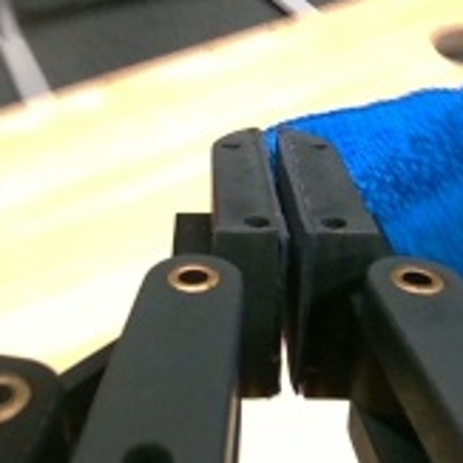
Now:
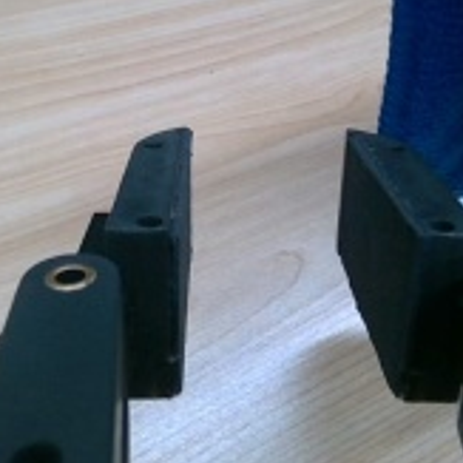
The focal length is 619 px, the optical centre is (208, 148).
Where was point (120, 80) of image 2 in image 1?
[86, 265]
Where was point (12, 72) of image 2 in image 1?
out of view
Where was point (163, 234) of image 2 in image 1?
on the gripper
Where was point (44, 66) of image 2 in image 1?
[4, 254]
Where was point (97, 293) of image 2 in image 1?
on the gripper
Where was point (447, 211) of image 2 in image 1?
on the gripper
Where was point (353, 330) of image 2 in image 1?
out of view
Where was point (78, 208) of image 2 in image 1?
hidden
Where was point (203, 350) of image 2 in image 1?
out of view
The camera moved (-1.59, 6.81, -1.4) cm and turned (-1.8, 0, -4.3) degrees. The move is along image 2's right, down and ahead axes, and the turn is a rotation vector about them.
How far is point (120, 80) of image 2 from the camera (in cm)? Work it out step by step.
Same point in image 1: (86, 265)
Lens distortion: small
Corrected for the turn = (86, 265) rotated by (1.8, 0, 4.3) degrees = (79, 236)
Parallax in y = 236 − 80 = 156 px
Pixels from centre = 236 − 148 = 88 px
Depth = (focal length × move down − pixels from centre × move ahead) ÷ parallax = (619 × 6.81 − 88 × (-1.4)) ÷ 156 = (4215.39 − (-123.2)) ÷ 156 = 4338.59 ÷ 156 = 27.8 cm
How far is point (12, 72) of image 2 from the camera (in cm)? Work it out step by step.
Same point in image 1: out of view, so can't triangulate
Depth by eye ≈ 27.9 cm
